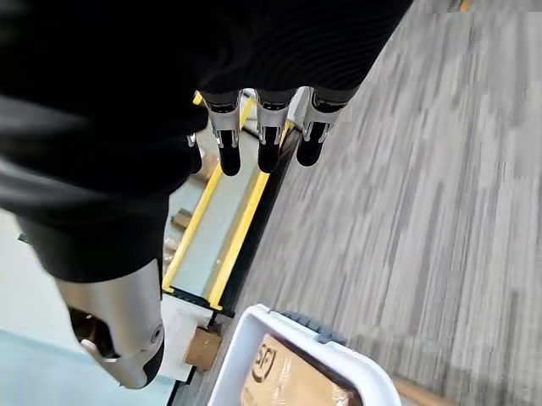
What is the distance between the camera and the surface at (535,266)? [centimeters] The depth of the surface at (535,266) is 49.5 cm.
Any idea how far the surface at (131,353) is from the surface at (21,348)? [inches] The actual distance between the surface at (131,353) and the surface at (21,348) is close to 95.3 in.
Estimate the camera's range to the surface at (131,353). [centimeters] The estimated depth of the surface at (131,353) from the camera is 7.7 cm.
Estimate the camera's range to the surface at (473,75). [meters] The range from the camera to the surface at (473,75) is 0.773 m.
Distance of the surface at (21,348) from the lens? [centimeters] The z-distance from the camera to the surface at (21,348) is 175.8 cm.
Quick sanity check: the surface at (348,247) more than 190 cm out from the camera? No
